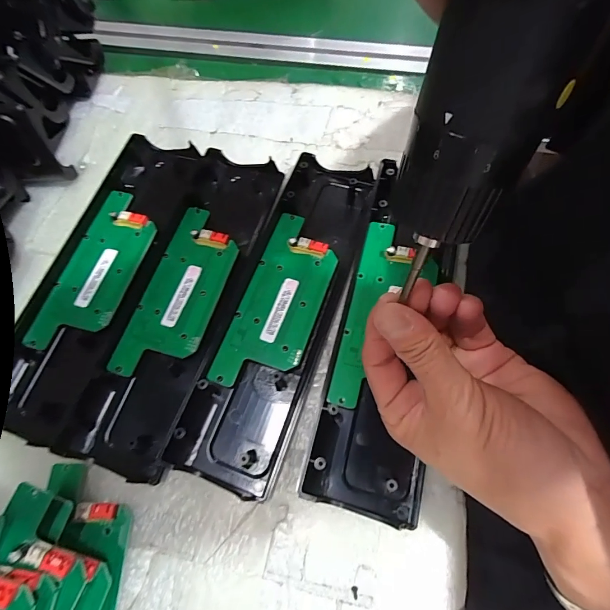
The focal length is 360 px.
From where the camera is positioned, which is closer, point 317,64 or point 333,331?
point 333,331

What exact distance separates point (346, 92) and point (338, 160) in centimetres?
8.4

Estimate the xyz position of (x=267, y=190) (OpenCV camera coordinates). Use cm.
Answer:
(-3.1, -9.6, 30.4)

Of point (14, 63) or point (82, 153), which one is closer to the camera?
point (14, 63)

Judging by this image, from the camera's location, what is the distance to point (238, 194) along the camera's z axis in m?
0.305

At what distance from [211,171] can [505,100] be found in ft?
0.875

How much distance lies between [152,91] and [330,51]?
190 mm

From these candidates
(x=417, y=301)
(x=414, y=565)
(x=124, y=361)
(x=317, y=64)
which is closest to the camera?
(x=417, y=301)

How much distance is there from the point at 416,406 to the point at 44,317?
25.9 cm

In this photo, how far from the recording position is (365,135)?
0.327 m

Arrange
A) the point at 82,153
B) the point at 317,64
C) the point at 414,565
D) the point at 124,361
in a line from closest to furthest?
the point at 414,565 → the point at 124,361 → the point at 82,153 → the point at 317,64

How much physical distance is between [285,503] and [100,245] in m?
0.232

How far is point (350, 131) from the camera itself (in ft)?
1.081

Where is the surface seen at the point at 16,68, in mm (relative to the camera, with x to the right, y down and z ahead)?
(-227, -186, 285)

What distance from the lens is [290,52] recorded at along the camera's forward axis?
0.386 meters

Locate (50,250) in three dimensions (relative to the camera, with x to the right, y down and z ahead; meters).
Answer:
(-0.208, -0.044, 0.296)

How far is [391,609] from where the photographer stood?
19.3 cm

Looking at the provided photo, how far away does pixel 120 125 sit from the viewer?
348 millimetres

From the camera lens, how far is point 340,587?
0.198 meters

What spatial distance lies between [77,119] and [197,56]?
145 mm

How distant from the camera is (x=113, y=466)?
0.223 metres

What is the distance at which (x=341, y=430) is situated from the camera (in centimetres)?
22.7
